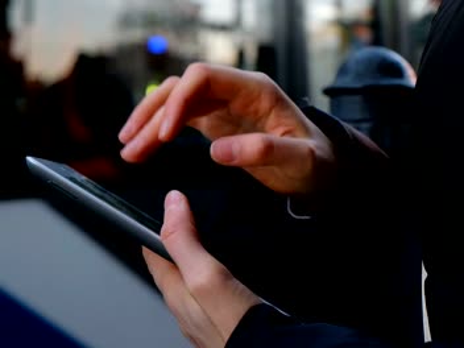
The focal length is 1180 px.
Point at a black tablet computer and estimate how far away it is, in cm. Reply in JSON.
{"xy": [99, 202], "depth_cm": 108.6}
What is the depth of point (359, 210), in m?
1.166
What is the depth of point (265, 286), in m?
1.247
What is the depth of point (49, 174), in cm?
112.5
